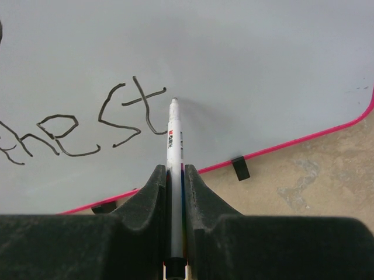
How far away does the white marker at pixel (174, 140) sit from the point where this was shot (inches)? Roughly 6.3 in.
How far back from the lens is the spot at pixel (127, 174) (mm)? It's roughly 257 mm from the lens.
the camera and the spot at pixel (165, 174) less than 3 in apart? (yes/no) No.
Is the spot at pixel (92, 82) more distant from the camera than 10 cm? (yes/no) Yes.
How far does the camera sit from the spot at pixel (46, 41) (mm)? Somewhere near 165 mm.
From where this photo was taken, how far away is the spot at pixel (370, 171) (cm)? That's 27.0 cm.
